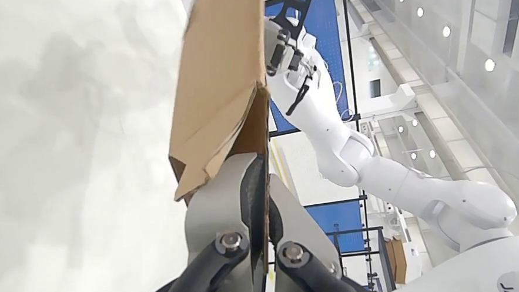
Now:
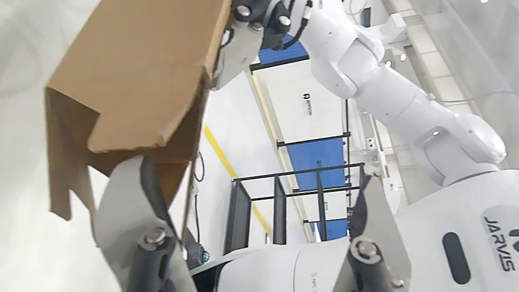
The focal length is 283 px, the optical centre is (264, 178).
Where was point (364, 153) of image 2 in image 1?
[383, 216]
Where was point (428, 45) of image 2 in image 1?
[439, 111]
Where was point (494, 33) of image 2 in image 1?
[503, 98]
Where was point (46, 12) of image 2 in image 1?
[109, 104]
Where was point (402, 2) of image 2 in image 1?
[410, 74]
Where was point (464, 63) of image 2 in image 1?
[476, 126]
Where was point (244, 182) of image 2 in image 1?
hidden
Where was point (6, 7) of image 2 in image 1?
[79, 101]
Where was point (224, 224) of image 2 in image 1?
hidden
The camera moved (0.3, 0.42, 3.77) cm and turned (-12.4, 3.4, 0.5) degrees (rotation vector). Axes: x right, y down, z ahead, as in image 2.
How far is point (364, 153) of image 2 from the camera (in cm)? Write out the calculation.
In image 1: (383, 216)
Lens distortion: small
With the camera's turn undone = (383, 216) rotated by (12.4, -3.4, -0.5) degrees = (363, 153)
Shift in x = 363 − 364 = -1 px, too small to triangulate
Depth ≈ 464.6 cm
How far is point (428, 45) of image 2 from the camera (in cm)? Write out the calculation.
In image 1: (439, 111)
Lens distortion: small
With the camera's turn undone = (439, 111) rotated by (12.4, -3.4, -0.5) degrees = (428, 44)
Shift in y = 44 − 45 = -1 px, too small to triangulate
Depth ≈ 501.6 cm
